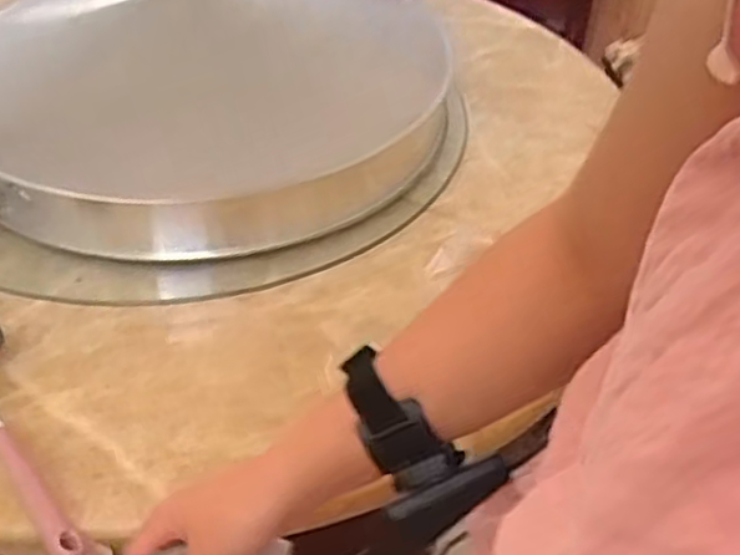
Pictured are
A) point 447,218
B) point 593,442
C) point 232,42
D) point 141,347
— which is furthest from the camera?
point 232,42

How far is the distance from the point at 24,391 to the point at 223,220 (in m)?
0.257

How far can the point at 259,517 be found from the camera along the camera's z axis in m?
0.430

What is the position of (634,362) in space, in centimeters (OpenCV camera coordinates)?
(6.4, 2.2, 21.3)

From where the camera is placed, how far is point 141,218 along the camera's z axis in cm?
83.8

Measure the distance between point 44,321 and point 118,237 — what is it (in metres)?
0.120

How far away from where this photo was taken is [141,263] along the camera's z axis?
0.837m

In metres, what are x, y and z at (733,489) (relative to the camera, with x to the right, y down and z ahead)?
(0.073, 0.044, 0.177)

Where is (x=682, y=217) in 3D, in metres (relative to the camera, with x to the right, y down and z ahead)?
(0.077, -0.015, 0.222)

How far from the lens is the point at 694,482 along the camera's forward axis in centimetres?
18.3

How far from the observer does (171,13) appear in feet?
3.244

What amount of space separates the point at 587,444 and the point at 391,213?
728 millimetres

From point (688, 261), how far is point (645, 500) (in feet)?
0.197

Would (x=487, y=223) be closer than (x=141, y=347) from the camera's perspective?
No

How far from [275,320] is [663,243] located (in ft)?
2.044

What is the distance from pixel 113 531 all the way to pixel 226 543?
23.5 cm

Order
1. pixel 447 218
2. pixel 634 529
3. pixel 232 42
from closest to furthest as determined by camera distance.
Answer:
pixel 634 529
pixel 447 218
pixel 232 42

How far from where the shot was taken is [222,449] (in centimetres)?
67.8

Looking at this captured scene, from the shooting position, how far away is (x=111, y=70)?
998mm

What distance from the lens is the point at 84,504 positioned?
62.3cm

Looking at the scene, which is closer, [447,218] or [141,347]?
[141,347]

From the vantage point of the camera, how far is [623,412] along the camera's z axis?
0.208m
